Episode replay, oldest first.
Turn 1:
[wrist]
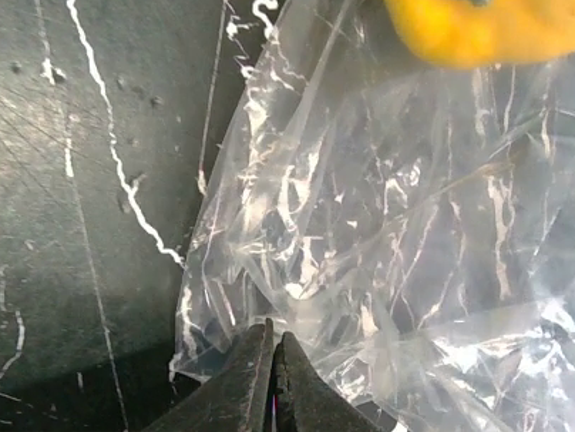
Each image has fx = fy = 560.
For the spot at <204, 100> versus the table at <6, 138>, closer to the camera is the table at <6, 138>.
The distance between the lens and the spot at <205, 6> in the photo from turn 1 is 0.137 m.
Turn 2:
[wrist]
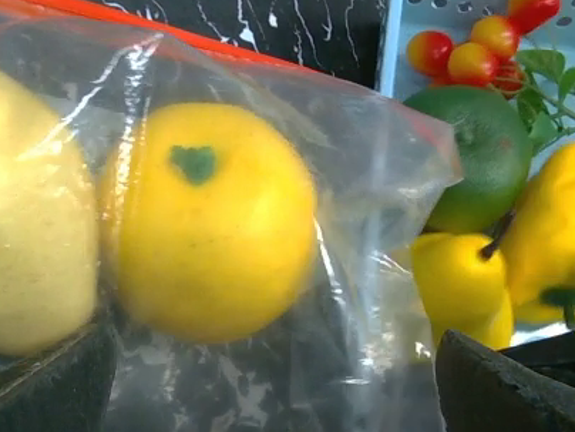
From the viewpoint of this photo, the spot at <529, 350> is 0.190 m away.
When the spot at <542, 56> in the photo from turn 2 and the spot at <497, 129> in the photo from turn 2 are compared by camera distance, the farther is the spot at <542, 56> in the photo from turn 2.
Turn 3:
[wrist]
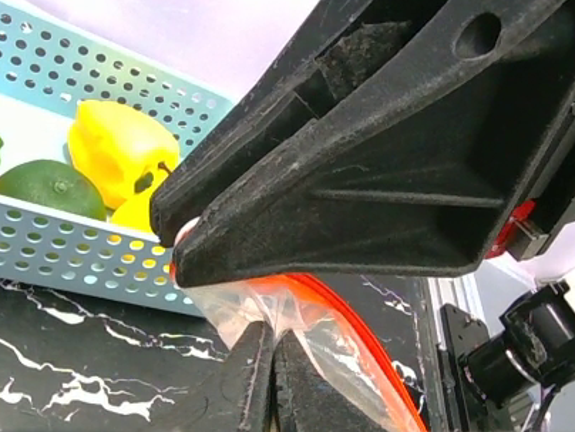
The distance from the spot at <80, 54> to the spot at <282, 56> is 0.389 m.
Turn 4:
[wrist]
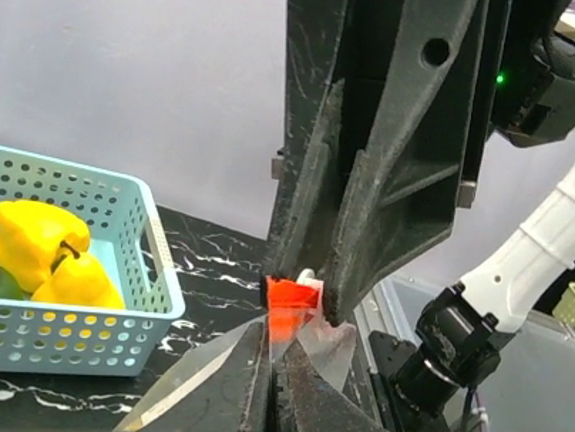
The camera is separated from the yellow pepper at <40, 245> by 0.464 m.
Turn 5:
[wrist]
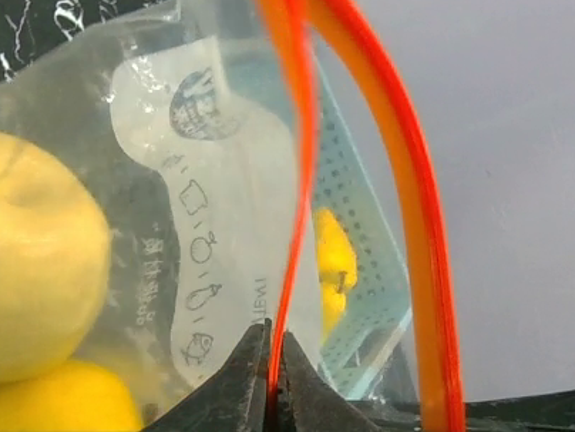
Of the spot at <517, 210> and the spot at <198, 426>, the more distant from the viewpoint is the spot at <517, 210>.
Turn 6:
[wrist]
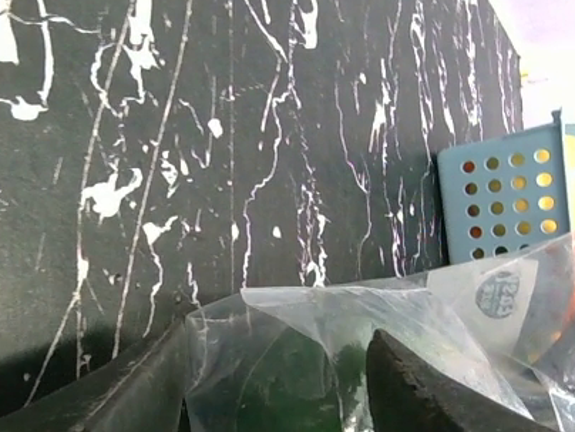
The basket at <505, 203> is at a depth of 0.368 m.
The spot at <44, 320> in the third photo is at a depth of 0.361 m.
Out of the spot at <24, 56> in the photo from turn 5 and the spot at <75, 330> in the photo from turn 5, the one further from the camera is the spot at <24, 56> in the photo from turn 5.
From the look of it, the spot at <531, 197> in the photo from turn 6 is 0.359 m from the camera.
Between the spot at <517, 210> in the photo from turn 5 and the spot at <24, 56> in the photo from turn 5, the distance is 0.553 m.
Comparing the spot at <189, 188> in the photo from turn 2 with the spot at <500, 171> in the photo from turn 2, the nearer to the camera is the spot at <189, 188> in the photo from turn 2.
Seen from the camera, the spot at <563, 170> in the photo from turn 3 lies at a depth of 0.139 m.
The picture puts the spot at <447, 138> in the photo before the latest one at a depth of 0.733 m.
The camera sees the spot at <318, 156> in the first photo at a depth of 0.169 m.
